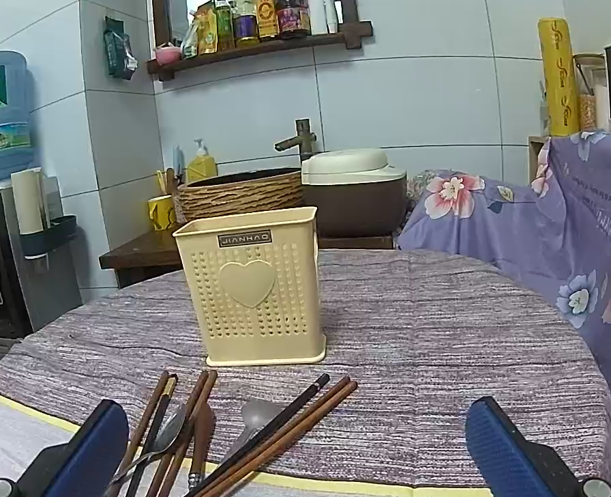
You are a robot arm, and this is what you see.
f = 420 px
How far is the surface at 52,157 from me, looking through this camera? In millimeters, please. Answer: about 1104 mm
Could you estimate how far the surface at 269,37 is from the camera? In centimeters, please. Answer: about 122.6 cm
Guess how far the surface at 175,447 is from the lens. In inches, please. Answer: about 12.3 in
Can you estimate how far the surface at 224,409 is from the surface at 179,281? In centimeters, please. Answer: about 43.8 cm
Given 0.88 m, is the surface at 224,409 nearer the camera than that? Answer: yes
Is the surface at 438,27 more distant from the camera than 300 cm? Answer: no
